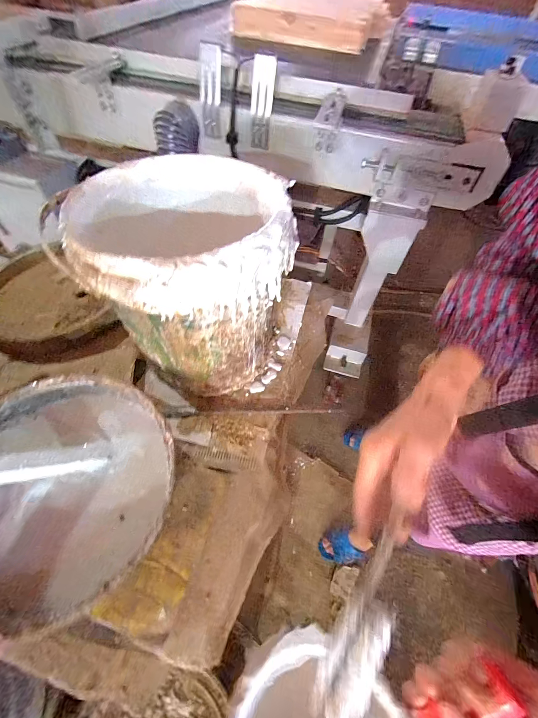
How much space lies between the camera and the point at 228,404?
481mm

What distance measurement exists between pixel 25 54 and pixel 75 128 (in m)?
0.175

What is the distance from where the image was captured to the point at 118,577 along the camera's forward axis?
0.962 feet

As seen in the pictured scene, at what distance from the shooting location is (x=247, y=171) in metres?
0.408

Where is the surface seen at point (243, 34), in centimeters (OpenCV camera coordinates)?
(-9.0, -115.4, 104.4)

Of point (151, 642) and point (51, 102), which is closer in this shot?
point (151, 642)

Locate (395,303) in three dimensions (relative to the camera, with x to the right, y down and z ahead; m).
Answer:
(0.663, -0.292, 1.538)

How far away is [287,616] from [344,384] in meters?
0.805

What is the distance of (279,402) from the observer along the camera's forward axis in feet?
1.621

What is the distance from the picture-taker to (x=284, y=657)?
32.1 cm

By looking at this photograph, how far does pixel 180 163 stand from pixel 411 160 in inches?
23.53

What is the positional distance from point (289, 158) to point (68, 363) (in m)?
0.739

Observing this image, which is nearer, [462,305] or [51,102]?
[462,305]

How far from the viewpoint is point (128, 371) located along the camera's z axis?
0.502 metres

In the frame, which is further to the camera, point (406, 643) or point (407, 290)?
point (407, 290)

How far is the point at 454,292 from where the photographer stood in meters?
0.293

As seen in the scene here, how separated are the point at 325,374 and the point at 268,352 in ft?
2.483

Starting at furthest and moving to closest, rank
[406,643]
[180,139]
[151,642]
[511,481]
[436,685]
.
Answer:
[406,643] → [180,139] → [511,481] → [151,642] → [436,685]

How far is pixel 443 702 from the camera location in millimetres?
258

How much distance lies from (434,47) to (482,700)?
58.24 inches

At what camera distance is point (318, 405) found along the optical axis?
120.3 cm

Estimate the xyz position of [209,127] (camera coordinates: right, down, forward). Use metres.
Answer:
(-0.158, -0.612, 0.775)

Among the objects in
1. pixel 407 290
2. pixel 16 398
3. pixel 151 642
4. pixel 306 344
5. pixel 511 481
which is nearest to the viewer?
pixel 151 642
